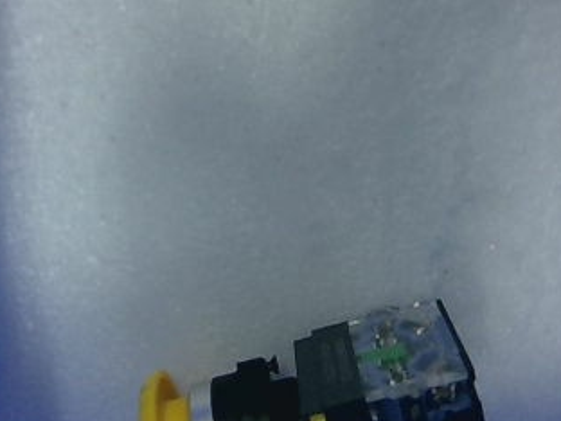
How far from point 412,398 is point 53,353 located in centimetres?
8.8

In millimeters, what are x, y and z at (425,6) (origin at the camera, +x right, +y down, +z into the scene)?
(30, -42, 171)

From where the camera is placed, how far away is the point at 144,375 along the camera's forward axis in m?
0.204

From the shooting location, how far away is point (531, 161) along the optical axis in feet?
0.615

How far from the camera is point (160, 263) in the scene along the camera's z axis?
0.634 ft

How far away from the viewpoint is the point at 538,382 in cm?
21.2

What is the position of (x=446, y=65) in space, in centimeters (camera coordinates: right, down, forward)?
(3.5, -3.1, 17.6)

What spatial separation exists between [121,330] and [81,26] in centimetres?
7.3

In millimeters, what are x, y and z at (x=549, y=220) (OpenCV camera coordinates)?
(63, 2, 194)

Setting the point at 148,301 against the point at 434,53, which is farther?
the point at 148,301

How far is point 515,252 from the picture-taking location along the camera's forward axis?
0.196 m

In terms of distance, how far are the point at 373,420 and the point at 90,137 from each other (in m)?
0.085

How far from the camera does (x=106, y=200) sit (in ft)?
0.615

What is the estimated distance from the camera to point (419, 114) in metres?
0.181

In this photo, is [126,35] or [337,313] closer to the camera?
[126,35]

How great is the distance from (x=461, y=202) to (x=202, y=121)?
0.202 ft

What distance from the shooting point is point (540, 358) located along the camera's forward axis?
0.686 ft

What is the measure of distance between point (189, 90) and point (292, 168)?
2.8 centimetres

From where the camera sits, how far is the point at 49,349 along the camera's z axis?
203 millimetres

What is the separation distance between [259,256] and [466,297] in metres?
0.051
